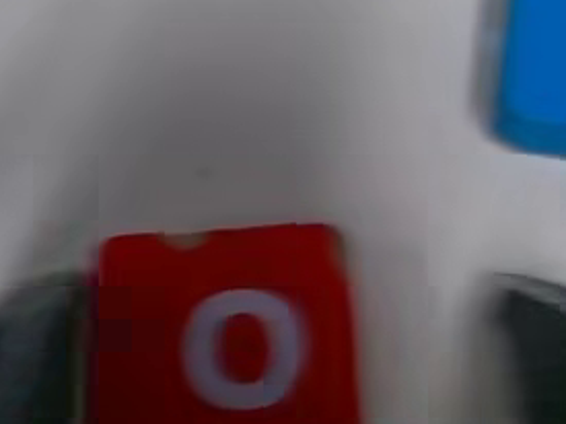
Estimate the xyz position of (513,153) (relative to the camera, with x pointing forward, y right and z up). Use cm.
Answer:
(11.4, 3.0, 0.8)

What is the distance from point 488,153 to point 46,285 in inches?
2.41

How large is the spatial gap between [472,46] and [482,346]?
1.77 inches

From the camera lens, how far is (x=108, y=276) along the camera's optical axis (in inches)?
3.83

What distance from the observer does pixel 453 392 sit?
99mm

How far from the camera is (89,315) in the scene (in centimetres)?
9.5

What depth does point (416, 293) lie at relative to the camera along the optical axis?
0.342 ft

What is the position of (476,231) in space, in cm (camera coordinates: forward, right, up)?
(10.9, 2.4, -0.3)

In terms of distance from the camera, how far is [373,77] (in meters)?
0.120

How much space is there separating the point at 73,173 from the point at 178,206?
0.016 metres

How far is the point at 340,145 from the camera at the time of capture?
114 millimetres

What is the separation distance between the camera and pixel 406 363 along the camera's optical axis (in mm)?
100

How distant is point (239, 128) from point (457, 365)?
0.043m

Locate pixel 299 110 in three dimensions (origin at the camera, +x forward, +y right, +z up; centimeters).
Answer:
(11.7, 0.2, 1.4)

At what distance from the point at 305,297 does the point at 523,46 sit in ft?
0.150

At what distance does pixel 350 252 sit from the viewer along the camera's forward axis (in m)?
0.107

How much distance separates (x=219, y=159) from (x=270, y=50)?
0.78 inches

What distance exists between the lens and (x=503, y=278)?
0.346 ft
